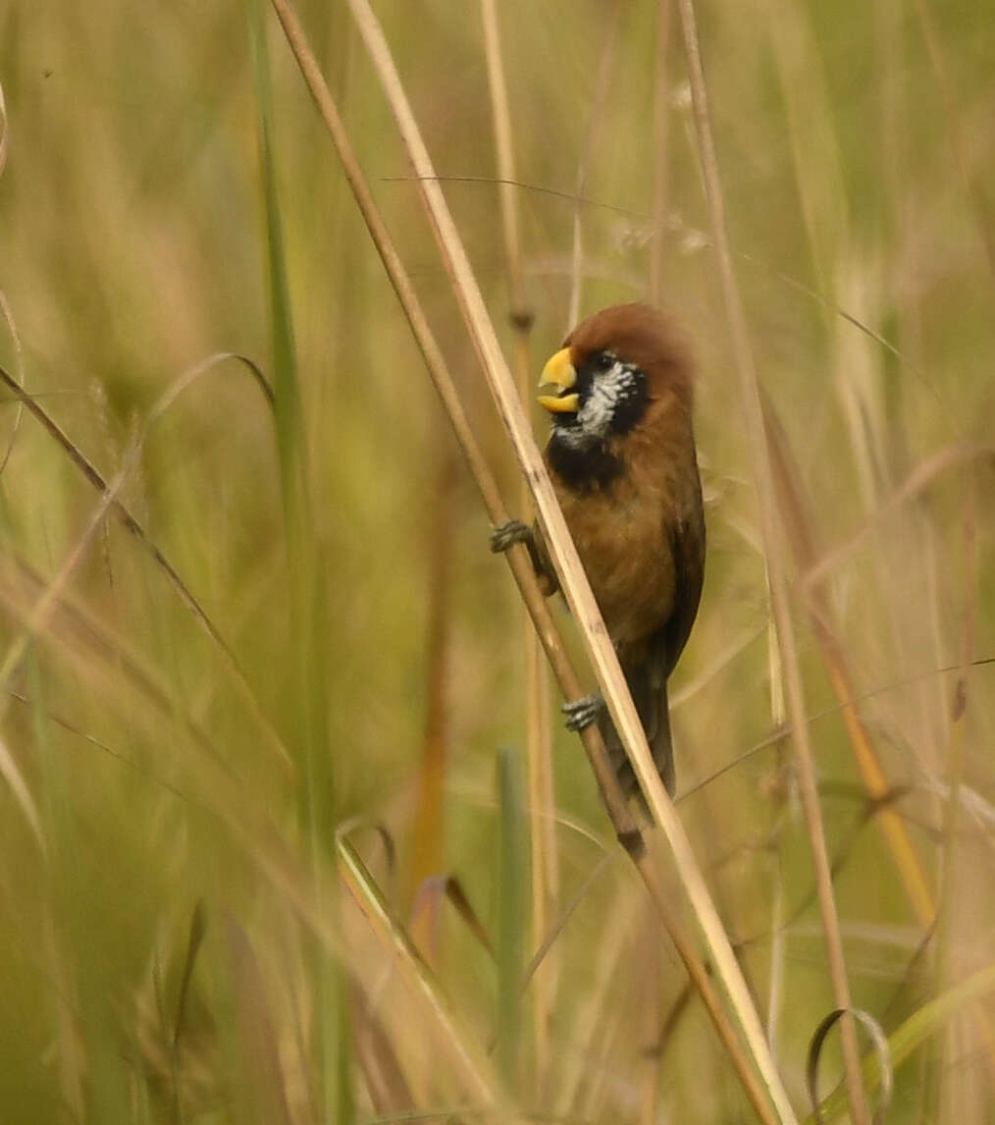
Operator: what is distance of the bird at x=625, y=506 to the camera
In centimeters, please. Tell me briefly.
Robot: The bird at x=625, y=506 is at a depth of 80.3 centimeters.
